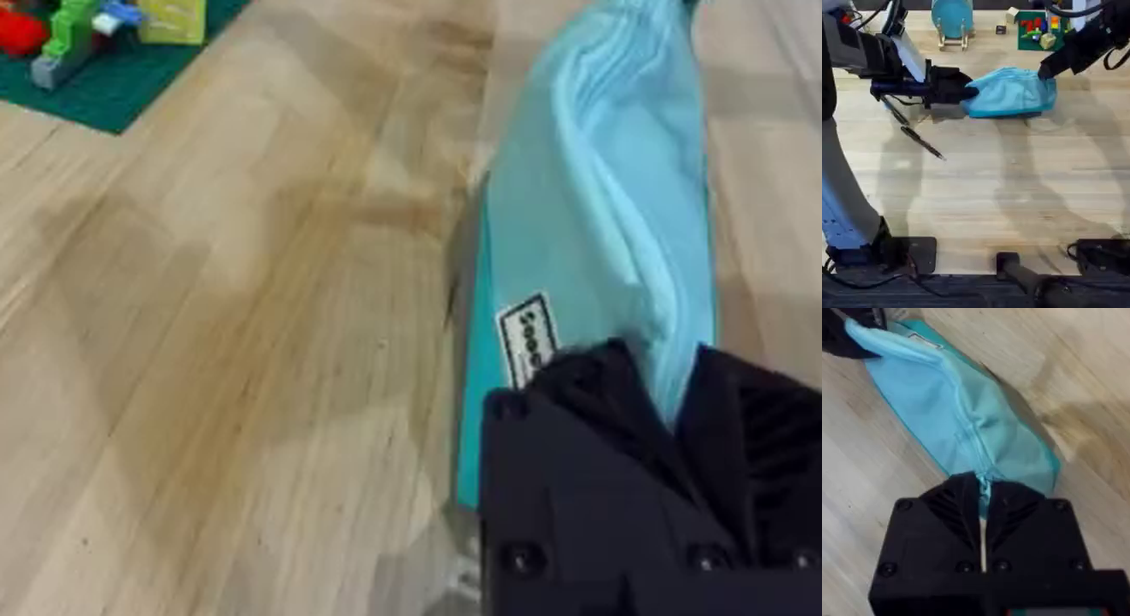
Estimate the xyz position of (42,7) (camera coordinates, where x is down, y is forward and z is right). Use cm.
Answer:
(-13.7, 35.8, -16.7)

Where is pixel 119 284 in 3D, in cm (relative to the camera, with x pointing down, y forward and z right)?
(-0.8, 26.8, -9.9)

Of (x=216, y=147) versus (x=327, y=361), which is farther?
(x=216, y=147)

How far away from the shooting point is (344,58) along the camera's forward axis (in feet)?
1.321

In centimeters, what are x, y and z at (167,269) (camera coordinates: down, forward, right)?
(-1.4, 27.7, -8.6)

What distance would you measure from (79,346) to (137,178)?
0.087 metres

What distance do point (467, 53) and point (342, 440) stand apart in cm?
27.9

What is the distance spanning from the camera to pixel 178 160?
319 millimetres

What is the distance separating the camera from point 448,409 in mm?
257

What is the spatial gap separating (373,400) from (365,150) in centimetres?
14.1

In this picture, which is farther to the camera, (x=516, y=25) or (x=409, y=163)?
(x=516, y=25)

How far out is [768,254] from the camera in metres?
0.362

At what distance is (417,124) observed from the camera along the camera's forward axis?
0.375 metres

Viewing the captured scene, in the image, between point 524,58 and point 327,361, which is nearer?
point 327,361

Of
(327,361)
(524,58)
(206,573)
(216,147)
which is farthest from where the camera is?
(524,58)

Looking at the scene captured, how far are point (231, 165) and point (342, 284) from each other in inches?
3.09

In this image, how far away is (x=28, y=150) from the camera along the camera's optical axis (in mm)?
305

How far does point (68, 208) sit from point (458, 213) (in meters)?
0.153

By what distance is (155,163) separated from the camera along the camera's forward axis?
0.315 metres

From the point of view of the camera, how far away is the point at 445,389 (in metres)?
0.263

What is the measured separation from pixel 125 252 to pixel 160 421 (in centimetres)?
7.5

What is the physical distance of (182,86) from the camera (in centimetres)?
35.6

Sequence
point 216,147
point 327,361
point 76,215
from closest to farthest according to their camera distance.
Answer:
point 327,361 < point 76,215 < point 216,147
